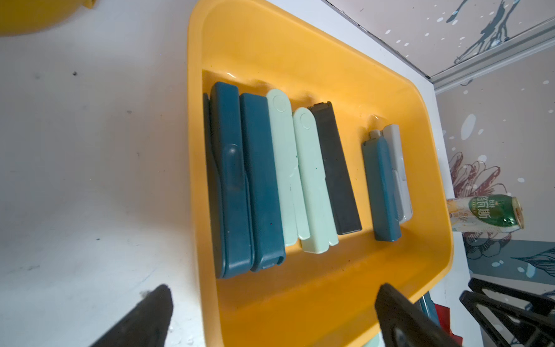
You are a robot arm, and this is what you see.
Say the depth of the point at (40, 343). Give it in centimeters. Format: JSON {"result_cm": 11.3}
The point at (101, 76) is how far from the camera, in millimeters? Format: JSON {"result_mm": 150}
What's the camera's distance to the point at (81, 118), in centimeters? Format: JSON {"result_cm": 14.0}
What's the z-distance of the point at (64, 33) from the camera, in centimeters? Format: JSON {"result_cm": 14.2}
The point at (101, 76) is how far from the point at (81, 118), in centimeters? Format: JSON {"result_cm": 3.3}
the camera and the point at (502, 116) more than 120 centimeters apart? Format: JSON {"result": false}
